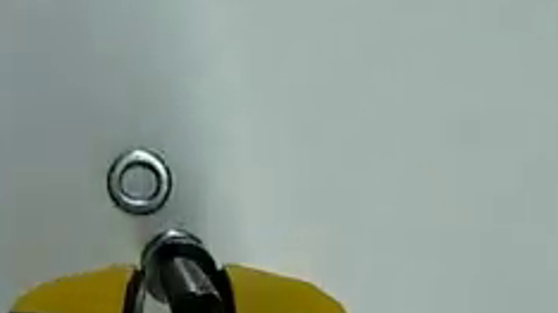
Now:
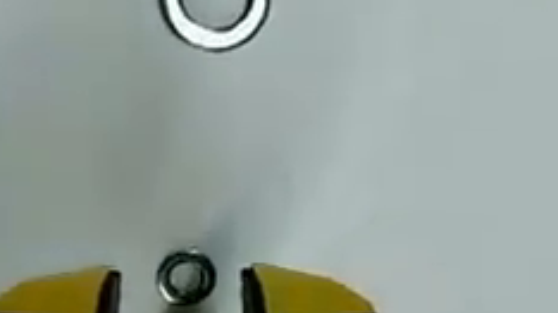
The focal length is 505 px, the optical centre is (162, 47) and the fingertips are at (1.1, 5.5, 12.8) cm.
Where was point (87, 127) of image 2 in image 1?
out of view
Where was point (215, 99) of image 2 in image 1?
[73, 9]
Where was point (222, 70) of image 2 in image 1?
out of view
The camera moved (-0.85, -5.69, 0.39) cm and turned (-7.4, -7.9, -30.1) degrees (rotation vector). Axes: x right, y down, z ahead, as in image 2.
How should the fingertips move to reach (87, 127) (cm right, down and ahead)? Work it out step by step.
In image 1: out of view, so can't triangulate
Depth: about 15.7 cm
Right of the camera = (x - centre x) * depth / focal length = (87 - 162) * 15.7 / 505 = -2.3 cm
Down from the camera = (y - centre y) * depth / focal length = (127 - 47) * 15.7 / 505 = 2.5 cm
From the fingertips = (right, down, depth) - fingertips = (-2.3, 2.5, 15.7) - (1.1, 5.5, 12.8) = (-3.4, -3.0, 2.9) cm
Between the fingers? no
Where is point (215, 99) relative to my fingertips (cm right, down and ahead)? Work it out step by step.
In image 1: (73, 9)
Lens distortion: small
Without the rotation = (73, 9) rotated by (7.4, 7.9, 30.1) degrees = (187, -76)
Shift in y = -76 - 99 = -175 px
Pixels from centre = -76 - 47 = -123 px
Depth = (focal length * move down - pixels from centre * move ahead) / shift = (505 * (-5.69) - (-123) * 0.39) / (-175) = (-2873.45 - (-47.97)) / (-175) = -2825.48 / (-175) = 16.1 cm
Right of the camera = (x - centre x) * depth / focal length = (215 - 162) * 16.1 / 505 = 1.7 cm
Down from the camera = (y - centre y) * depth / focal length = (99 - 47) * 16.1 / 505 = 1.7 cm
From the fingertips = (right, down, depth) - fingertips = (1.7, 1.7, 16.1) - (1.1, 5.5, 12.8) = (0.6, -3.8, 3.3) cm
Between the fingers? no
